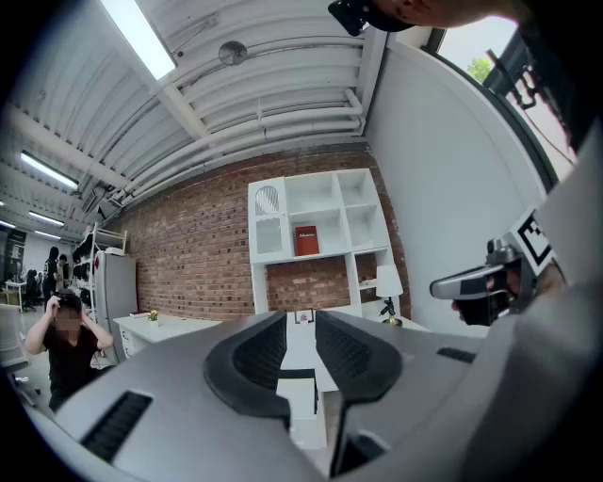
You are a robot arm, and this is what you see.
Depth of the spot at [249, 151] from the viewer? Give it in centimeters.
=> 143.9 centimetres
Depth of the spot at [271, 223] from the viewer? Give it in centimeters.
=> 102.1 centimetres
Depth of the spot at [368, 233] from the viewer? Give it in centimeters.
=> 117.5 centimetres
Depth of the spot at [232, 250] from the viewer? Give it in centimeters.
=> 135.4 centimetres
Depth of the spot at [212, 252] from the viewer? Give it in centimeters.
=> 137.1 centimetres
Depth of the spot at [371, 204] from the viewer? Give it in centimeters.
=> 102.0 centimetres
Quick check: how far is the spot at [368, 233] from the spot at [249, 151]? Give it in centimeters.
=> 155.4 centimetres
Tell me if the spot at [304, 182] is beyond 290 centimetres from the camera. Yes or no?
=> No
